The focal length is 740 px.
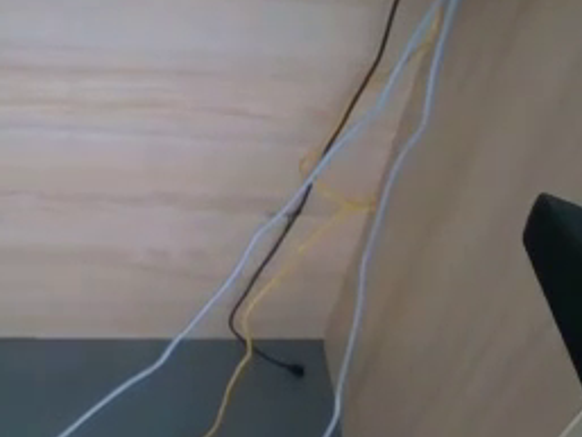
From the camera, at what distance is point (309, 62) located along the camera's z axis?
878 mm

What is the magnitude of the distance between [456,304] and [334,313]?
0.39m

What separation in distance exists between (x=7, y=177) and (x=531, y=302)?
607 mm

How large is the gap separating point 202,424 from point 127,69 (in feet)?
1.69

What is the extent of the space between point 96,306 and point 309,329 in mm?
331

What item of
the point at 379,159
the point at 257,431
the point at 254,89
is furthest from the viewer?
the point at 257,431

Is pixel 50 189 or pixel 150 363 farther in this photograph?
pixel 150 363

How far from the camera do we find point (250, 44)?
0.85 meters

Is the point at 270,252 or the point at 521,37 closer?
the point at 521,37

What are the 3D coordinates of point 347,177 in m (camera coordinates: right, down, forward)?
(0.069, -0.046, 1.001)

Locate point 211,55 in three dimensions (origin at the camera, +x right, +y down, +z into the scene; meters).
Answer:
(-0.088, -0.175, 0.855)

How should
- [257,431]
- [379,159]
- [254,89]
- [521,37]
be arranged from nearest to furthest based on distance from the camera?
[521,37] → [254,89] → [379,159] → [257,431]

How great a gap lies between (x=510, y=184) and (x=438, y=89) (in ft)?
0.60

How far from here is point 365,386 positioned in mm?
1039

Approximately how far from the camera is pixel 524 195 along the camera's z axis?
2.321 ft

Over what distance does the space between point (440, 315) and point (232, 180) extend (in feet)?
1.01

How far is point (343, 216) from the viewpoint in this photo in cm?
104.7

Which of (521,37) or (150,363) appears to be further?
(150,363)

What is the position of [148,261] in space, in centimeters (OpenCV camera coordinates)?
(-19.8, 6.5, 105.5)

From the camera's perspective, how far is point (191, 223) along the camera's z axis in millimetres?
1015

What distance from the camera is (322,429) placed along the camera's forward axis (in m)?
1.11

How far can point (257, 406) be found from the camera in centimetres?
111.3

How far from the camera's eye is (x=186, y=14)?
81.9 centimetres
